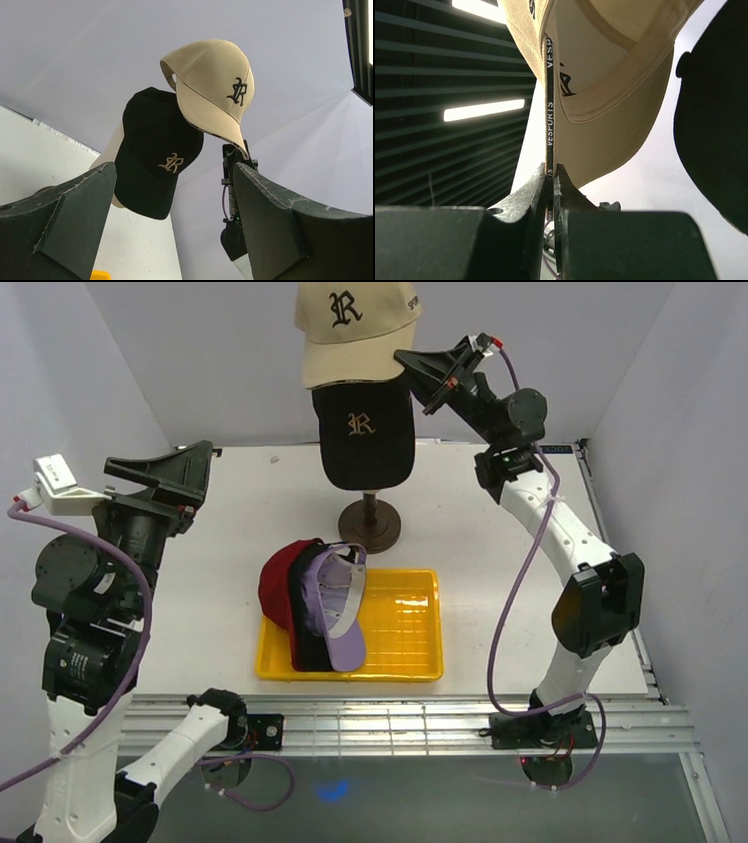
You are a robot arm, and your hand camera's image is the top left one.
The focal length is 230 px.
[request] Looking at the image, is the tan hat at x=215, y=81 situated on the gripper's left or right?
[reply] Right, no doubt.
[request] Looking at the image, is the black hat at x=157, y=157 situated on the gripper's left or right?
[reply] Left, no doubt.
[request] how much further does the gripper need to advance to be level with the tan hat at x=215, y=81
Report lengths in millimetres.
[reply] About 237 mm, forward only.
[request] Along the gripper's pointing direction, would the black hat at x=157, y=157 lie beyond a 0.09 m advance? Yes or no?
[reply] yes
